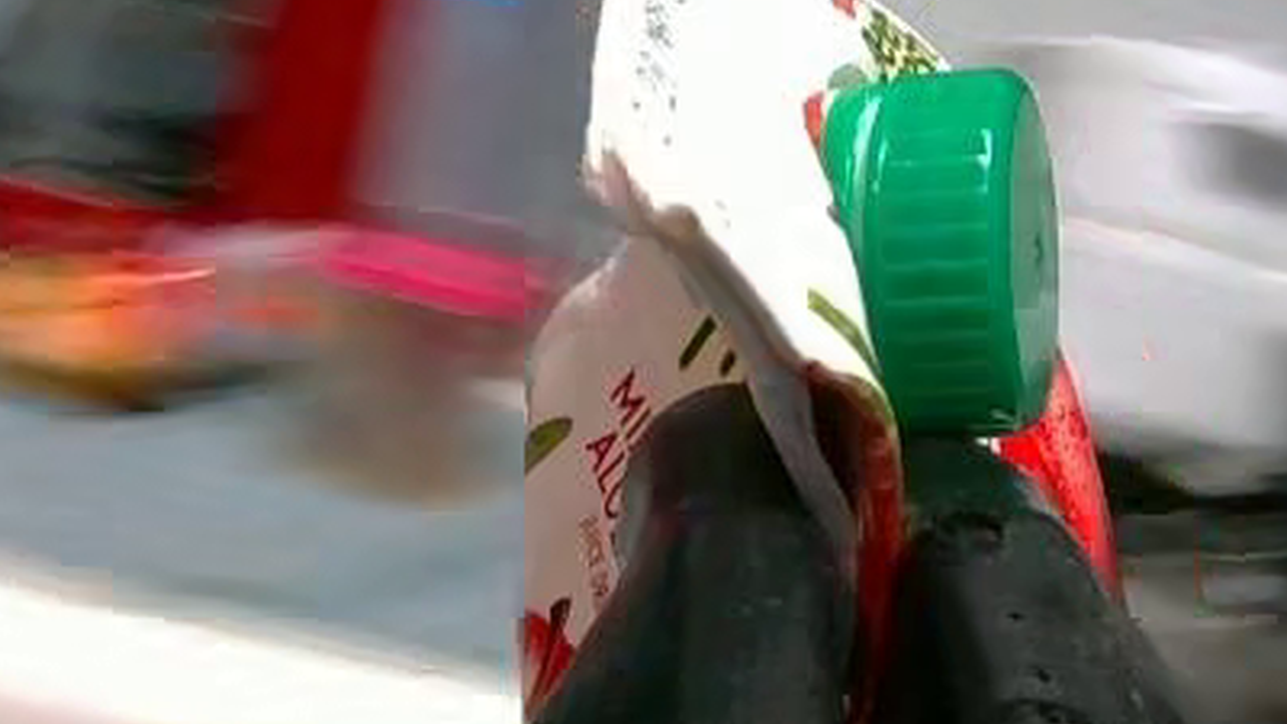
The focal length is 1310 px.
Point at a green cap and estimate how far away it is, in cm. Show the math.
Position in the image: (934, 159)
Edges: (916, 76), (1005, 432)
Size in pixels = sqrt((1005 - 916)^2 + (432 - 76)^2) = 367 px
Physical size: about 2.6 cm
Depth = focal length * physical size / size in pixels = 1310 * 2.6 / 367 = 9.3 cm
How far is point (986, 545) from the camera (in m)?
0.072
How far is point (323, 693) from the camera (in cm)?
23.4
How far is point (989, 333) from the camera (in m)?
0.085
